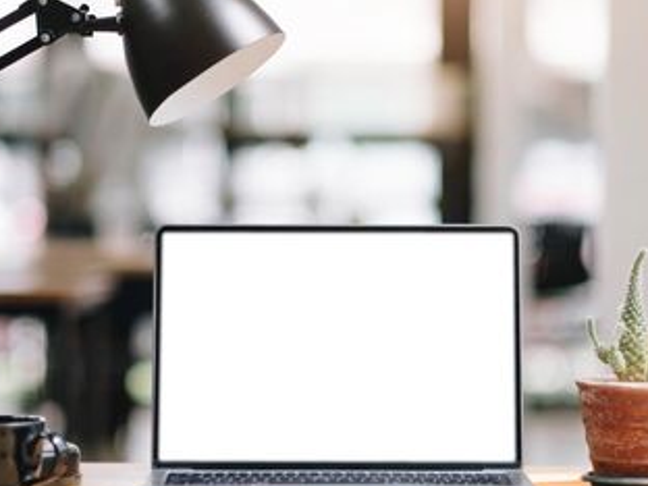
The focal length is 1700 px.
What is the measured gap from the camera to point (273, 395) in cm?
184

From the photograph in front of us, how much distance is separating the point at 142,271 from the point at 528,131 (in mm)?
1962

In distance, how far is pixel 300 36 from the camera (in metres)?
7.78

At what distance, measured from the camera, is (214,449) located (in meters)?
1.84

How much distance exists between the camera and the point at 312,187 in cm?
772

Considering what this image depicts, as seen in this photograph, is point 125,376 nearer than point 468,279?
No

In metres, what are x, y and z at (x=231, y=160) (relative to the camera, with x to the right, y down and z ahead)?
(-0.42, -0.37, 7.77)

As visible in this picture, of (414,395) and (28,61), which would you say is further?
(28,61)

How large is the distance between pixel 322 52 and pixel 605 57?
2.64 m

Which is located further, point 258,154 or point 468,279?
point 258,154

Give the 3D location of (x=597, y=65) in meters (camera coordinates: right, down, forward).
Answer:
(1.21, -0.78, 7.52)

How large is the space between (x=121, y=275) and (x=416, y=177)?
1.76 meters

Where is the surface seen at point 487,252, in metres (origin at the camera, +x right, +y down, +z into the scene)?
(0.18, 0.01, 1.86)

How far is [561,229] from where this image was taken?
7232 mm

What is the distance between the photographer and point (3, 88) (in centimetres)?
764

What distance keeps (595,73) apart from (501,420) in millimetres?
5960

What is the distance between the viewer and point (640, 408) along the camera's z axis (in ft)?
5.78

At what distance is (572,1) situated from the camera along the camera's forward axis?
762 centimetres

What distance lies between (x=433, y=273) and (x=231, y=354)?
0.78 ft

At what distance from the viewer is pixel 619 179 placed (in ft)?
17.3

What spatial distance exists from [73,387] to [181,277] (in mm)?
3961
